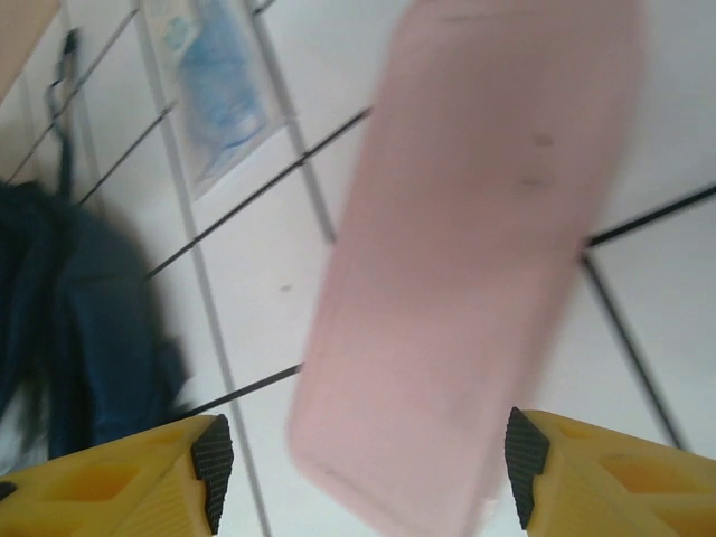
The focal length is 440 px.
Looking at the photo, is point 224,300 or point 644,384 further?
point 224,300

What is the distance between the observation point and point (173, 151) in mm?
298

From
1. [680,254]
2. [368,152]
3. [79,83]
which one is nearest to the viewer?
[680,254]

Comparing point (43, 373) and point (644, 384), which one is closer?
point (644, 384)

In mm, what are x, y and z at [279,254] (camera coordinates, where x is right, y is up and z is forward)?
(-42, 10, 239)

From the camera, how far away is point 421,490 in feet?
0.616

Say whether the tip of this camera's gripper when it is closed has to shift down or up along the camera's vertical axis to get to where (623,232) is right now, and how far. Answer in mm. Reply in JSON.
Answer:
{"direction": "up", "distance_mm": 48}

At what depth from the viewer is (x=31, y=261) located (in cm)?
29.1

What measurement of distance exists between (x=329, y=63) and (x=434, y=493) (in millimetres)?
209

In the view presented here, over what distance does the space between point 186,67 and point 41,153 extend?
0.759 ft

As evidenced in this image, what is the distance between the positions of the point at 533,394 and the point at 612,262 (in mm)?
55

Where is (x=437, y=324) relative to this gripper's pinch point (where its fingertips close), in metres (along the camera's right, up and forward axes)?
(0.032, 0.013, 0.093)

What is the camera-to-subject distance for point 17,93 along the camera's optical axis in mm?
460

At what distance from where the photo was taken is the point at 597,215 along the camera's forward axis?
154 mm

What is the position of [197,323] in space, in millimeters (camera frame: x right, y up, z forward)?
(-101, -32, 277)

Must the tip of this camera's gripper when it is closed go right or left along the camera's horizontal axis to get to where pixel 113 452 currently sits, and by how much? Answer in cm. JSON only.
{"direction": "left", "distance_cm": 4.2}

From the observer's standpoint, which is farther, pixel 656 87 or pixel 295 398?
pixel 295 398

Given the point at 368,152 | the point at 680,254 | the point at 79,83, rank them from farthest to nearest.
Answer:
the point at 79,83
the point at 368,152
the point at 680,254

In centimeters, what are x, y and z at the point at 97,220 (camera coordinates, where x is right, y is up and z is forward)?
(-18.9, 3.8, 31.9)

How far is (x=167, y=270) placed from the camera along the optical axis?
0.297 metres

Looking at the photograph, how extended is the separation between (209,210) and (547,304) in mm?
203

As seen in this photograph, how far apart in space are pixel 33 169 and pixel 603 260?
1.649ft

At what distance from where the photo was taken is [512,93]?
170mm

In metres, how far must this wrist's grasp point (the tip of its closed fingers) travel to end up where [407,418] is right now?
0.106

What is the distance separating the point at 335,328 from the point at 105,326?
0.148 metres

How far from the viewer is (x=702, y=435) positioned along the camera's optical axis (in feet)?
0.445

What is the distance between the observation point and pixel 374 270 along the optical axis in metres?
0.204
